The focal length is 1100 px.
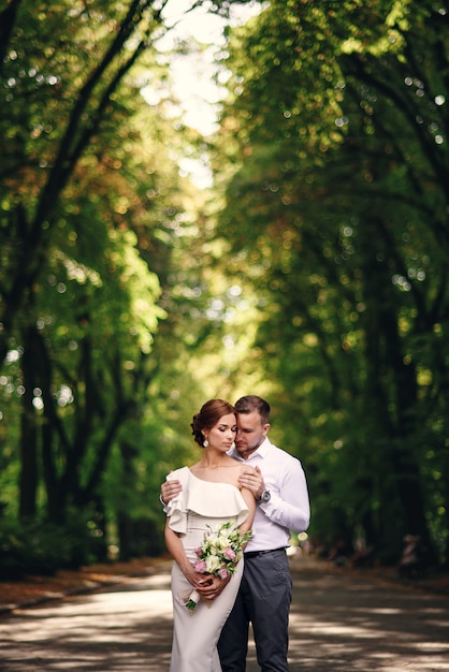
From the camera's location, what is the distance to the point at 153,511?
44625mm

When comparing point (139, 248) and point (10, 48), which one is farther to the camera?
point (139, 248)

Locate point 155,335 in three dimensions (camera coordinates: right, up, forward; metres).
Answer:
(-2.31, 0.02, 36.59)

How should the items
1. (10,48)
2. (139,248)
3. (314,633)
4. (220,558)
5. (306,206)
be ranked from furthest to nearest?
(139,248) > (306,206) > (10,48) > (314,633) > (220,558)

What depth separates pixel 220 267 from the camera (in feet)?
109

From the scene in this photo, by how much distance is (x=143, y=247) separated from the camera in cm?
2877

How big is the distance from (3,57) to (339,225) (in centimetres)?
1628

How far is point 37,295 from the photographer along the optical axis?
2561cm

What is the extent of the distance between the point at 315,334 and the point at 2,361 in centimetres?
1792

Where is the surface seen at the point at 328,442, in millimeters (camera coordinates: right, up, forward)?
(3515, -3624, 37156)

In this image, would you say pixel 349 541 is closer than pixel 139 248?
No

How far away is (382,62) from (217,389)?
30.4 m

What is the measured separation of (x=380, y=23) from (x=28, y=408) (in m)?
15.3

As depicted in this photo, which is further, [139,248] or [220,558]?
[139,248]

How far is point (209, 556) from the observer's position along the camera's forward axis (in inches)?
221

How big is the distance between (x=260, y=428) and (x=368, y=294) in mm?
23983

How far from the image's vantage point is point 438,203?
80.9 feet

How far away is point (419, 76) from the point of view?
18.3 metres

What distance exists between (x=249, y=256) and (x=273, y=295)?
419 cm

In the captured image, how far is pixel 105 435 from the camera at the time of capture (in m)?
35.9

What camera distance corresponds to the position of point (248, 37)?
17297 mm

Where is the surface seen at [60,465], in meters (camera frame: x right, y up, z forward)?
(-6.13, -4.84, 41.00)

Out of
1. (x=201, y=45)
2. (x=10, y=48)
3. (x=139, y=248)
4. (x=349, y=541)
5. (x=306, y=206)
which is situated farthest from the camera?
(x=349, y=541)
